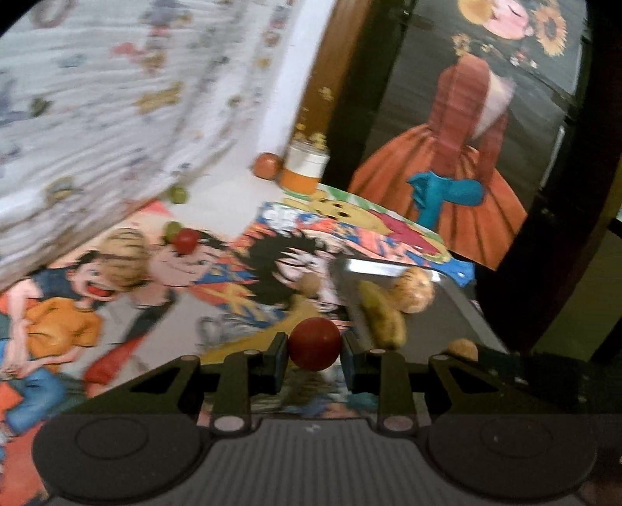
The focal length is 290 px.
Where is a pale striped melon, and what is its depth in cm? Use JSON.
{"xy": [415, 290], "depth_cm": 30.4}
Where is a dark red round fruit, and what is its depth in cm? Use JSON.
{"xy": [313, 343], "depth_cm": 13.1}
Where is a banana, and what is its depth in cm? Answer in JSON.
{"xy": [383, 317], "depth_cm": 27.1}
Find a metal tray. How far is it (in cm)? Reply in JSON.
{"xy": [458, 311], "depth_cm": 36.2}
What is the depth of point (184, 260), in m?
0.287
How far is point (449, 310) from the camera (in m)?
0.358
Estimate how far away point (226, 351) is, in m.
0.170
